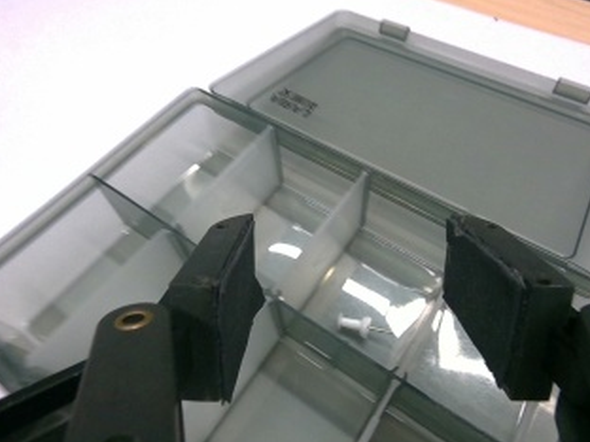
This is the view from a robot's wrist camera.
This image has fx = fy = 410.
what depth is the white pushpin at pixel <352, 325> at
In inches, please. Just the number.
6.6
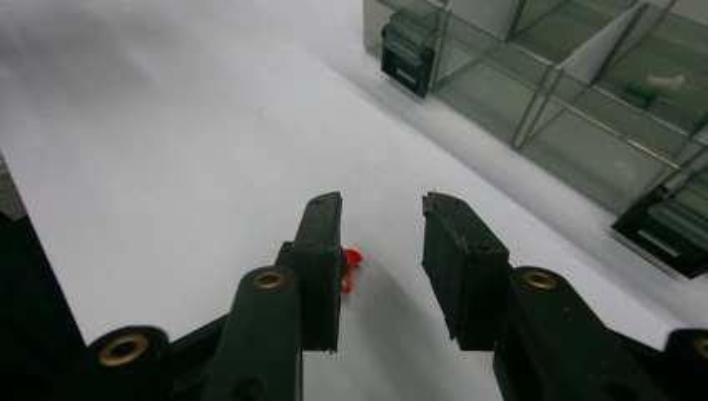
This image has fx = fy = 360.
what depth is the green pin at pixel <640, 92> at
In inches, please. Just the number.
6.5
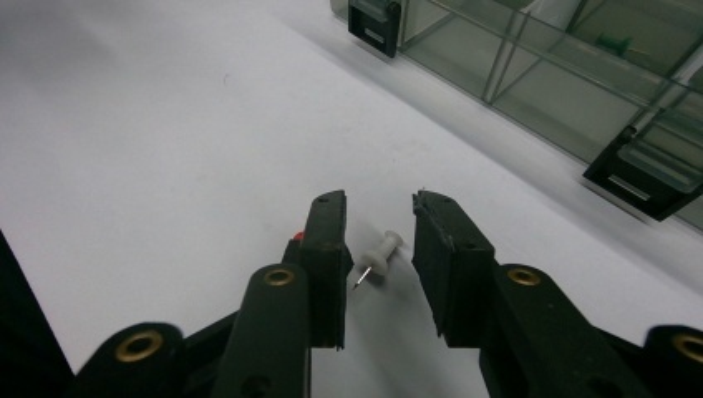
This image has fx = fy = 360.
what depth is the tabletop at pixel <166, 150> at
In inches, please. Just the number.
5.6
